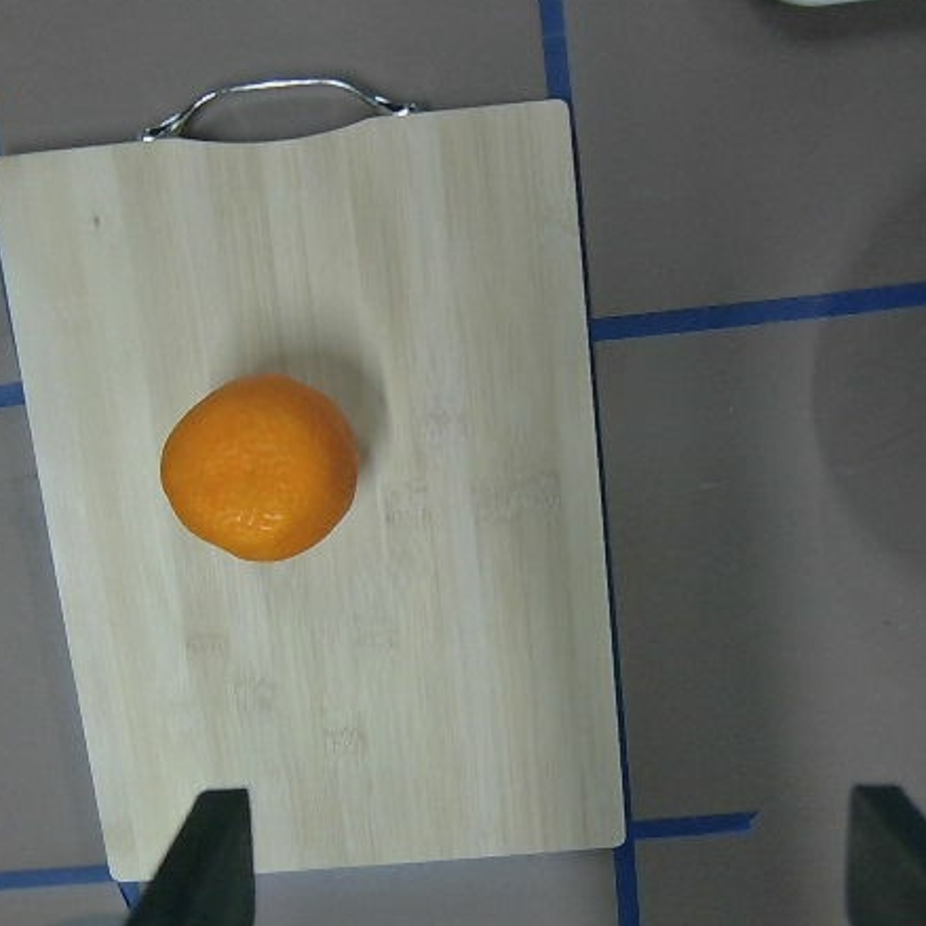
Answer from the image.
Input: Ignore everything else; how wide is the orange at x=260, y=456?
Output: Measured across, the orange at x=260, y=456 comes to 2.8 inches.
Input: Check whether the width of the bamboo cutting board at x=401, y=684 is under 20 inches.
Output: yes
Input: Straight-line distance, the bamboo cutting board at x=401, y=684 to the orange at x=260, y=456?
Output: The direct distance between the bamboo cutting board at x=401, y=684 and the orange at x=260, y=456 works out to 5.6 inches.
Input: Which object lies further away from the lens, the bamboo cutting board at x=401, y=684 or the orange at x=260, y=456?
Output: Of the bamboo cutting board at x=401, y=684 and the orange at x=260, y=456, the one farther from the camera is the bamboo cutting board.
